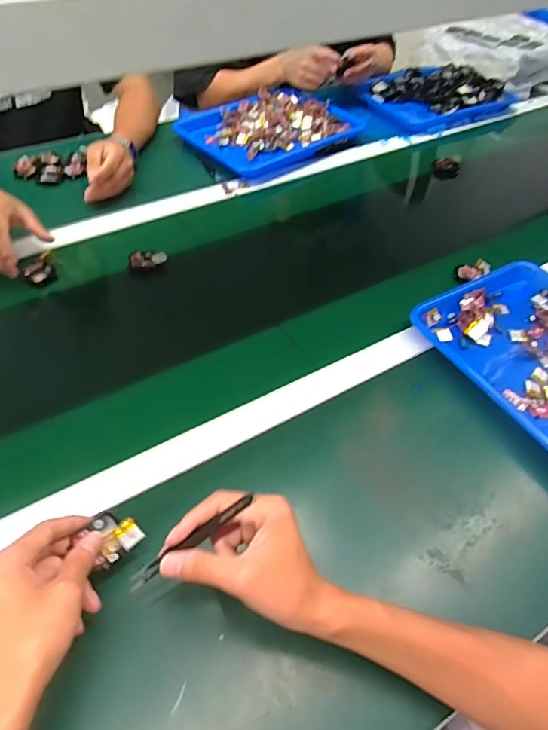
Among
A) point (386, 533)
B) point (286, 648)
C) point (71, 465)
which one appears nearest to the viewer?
point (286, 648)

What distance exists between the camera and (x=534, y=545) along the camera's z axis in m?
0.487

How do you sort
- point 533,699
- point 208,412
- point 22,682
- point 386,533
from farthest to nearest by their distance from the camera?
1. point 208,412
2. point 386,533
3. point 533,699
4. point 22,682

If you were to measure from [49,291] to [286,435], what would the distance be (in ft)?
1.360

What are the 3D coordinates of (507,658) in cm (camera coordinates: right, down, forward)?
(17.1, 21.5, 36.8)

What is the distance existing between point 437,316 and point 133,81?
761 mm

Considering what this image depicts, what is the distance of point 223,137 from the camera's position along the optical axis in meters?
0.966

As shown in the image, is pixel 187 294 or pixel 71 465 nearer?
pixel 71 465

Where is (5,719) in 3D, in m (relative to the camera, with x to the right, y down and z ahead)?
(-0.162, 0.213, 0.294)

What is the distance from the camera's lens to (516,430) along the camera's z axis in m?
0.579

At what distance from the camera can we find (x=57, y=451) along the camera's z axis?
1.879 feet

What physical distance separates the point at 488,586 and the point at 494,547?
1.45 inches

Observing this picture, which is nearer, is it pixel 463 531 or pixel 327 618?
pixel 327 618

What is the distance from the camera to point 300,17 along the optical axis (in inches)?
39.16

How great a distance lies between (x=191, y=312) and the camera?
4.245 feet

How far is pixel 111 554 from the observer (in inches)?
16.44

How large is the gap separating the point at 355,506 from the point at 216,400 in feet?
0.788

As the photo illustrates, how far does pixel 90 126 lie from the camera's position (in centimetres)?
114.7

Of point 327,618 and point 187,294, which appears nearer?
point 327,618

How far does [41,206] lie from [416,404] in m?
0.673

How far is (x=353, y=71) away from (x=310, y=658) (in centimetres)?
107.8

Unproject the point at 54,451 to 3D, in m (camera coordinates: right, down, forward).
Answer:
(-0.257, 0.101, 0.572)

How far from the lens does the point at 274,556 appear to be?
1.216ft
